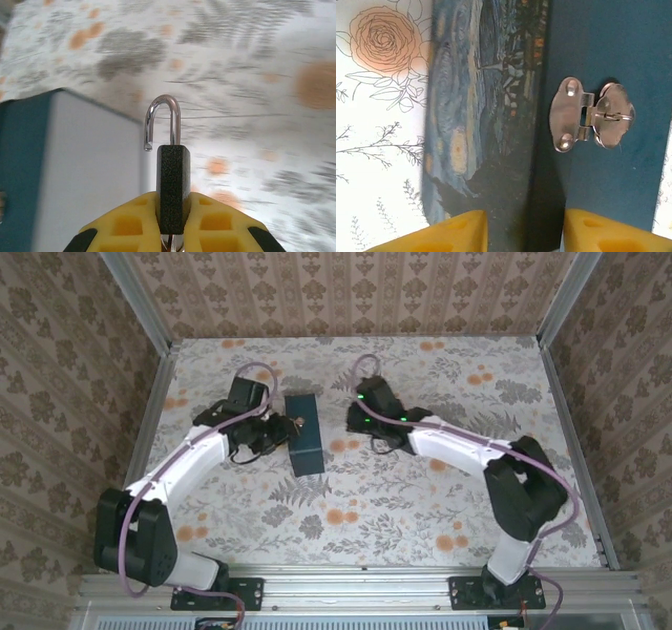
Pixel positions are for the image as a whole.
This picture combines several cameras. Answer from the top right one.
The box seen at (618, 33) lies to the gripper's right.
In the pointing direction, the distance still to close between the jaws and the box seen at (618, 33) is 34 mm.
